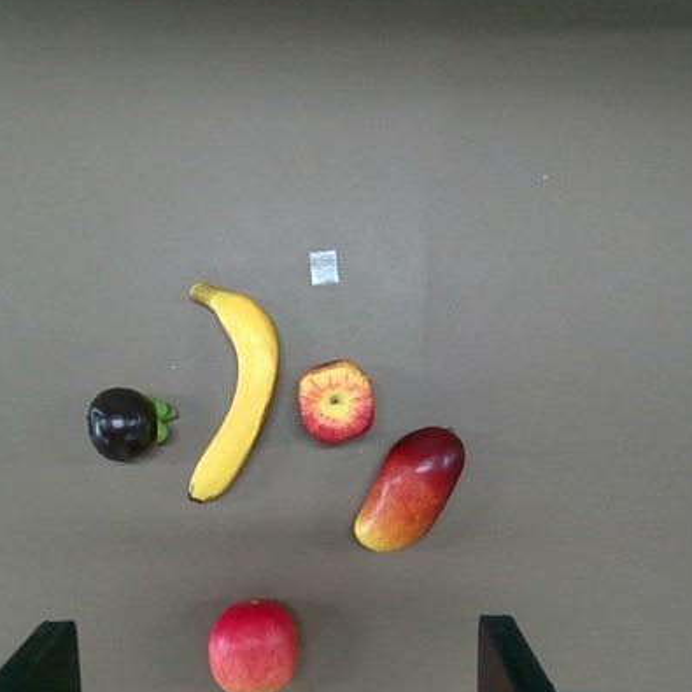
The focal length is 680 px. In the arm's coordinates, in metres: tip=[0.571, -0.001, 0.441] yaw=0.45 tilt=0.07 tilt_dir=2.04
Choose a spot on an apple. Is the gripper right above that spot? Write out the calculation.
Apple: at (333, 391)
Going straight down, the gripper lands at: (315, 441)
Offset right in the picture ≈ 0.016 m
Offset up in the picture ≈ 0.042 m
Picture right, in the arm's axes = (cos(yaw), sin(yaw)) = (cos(0.45), sin(0.45)) = (0.900, 0.435)
Picture up, in the arm's axes = (-sin(yaw), cos(yaw)) = (-0.435, 0.900)
Move = offset right × picture right + offset up × picture up = 0.016 × (0.900, 0.435) + 0.042 × (-0.435, 0.900) = (-0.004, 0.045) m
Goal = tip + move = (0.571, -0.001) + (-0.004, 0.045) = (0.567, 0.044) m
Distance to move = √((-0.004)² + 0.045²) = 0.045 m
Lined up (within 0.02 m)? 0.045 ≥ 0.02, so no
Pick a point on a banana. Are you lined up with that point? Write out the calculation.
Banana: at (244, 321)
Going straight down, the gripper lands at: (315, 441)
Offset right in the picture ≈ -0.059 m
Offset up in the picture ≈ 0.102 m
Picture right, in the arm's axes = (cos(yaw), sin(yaw)) = (cos(0.45), sin(0.45)) = (0.900, 0.435)
Picture up, in the arm's axes = (-sin(yaw), cos(yaw)) = (-0.435, 0.900)
Move = offset right × picture right + offset up × picture up = -0.059 × (0.900, 0.435) + 0.102 × (-0.435, 0.900) = (-0.097, 0.066) m
Goal = tip + move = (0.571, -0.001) + (-0.097, 0.066) = (0.474, 0.065) m
Distance to move = √((-0.097)² + 0.066²) = 0.117 m
Lined up (within 0.02 m)? 0.117 ≥ 0.02, so no
